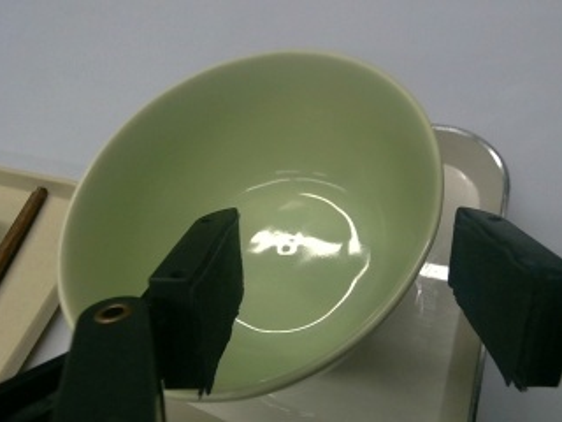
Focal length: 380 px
[request] Along the viewing direction, how far away is the point at (353, 64), in cm?
[reply] 13.1
[request] Along the viewing direction, how far away is the point at (127, 160), in cm?
[reply] 14.9
[request] Along the viewing direction, how far away is the point at (443, 403), in cm?
[reply] 12.9
